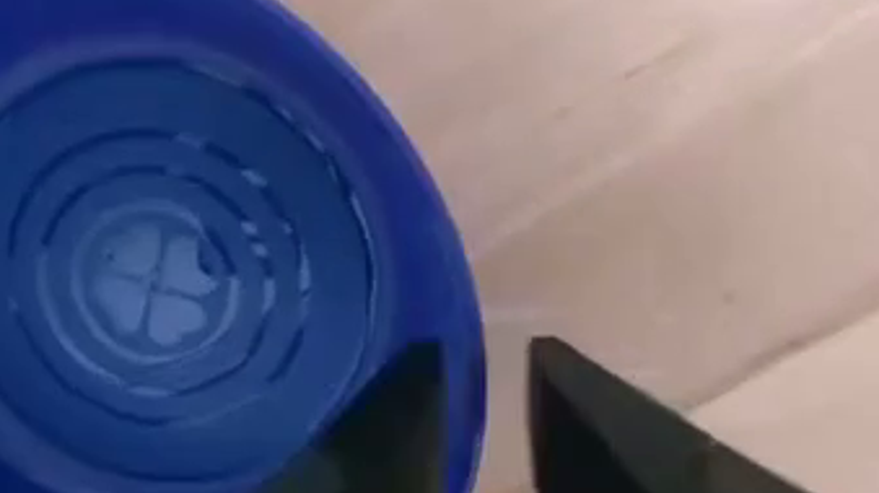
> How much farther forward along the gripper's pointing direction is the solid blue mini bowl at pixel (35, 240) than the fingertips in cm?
approx. 3.5 cm
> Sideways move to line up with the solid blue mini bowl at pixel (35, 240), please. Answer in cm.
7.4 cm left
